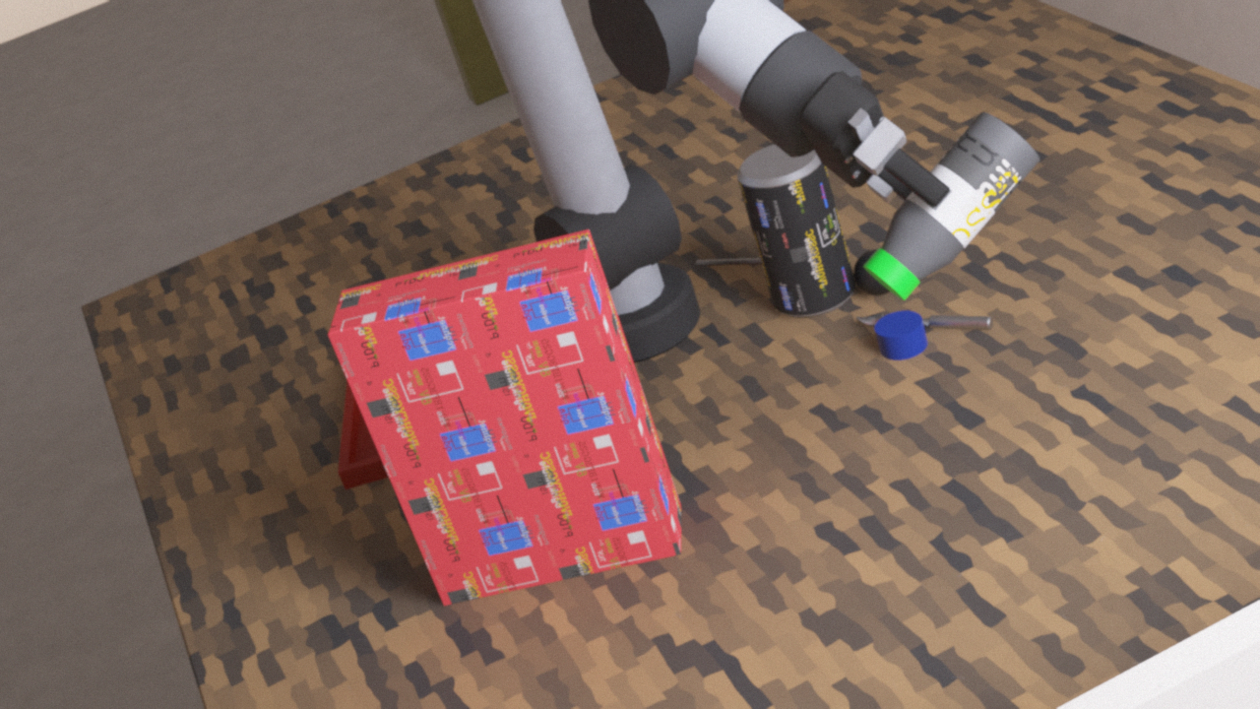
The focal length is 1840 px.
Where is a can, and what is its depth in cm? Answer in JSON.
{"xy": [796, 231], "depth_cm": 137.1}
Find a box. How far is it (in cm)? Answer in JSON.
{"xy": [510, 418], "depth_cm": 115.3}
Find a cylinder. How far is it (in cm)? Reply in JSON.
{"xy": [901, 335], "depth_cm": 131.7}
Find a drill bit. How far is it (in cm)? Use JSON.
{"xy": [942, 321], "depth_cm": 134.1}
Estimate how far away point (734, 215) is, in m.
1.59
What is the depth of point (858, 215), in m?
1.53
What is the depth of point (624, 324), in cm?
141.4
